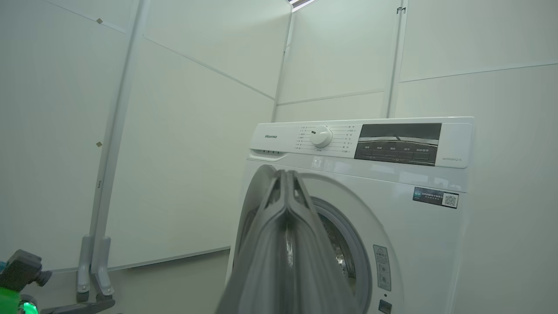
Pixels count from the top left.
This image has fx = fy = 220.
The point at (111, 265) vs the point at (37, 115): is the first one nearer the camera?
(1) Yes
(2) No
2
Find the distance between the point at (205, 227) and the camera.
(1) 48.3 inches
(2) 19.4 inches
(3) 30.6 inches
1
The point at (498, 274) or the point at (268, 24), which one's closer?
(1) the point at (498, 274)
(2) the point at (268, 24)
1
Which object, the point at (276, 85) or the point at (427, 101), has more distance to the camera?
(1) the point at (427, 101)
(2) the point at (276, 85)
2
